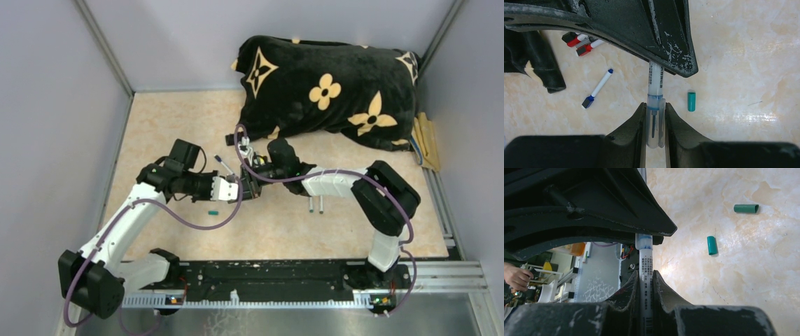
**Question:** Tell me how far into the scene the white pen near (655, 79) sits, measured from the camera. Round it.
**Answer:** Maybe 12 centimetres.

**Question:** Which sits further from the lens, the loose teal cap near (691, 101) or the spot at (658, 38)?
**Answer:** It's the loose teal cap near (691, 101).

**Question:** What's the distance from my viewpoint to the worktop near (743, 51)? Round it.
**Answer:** It's 23 centimetres away.

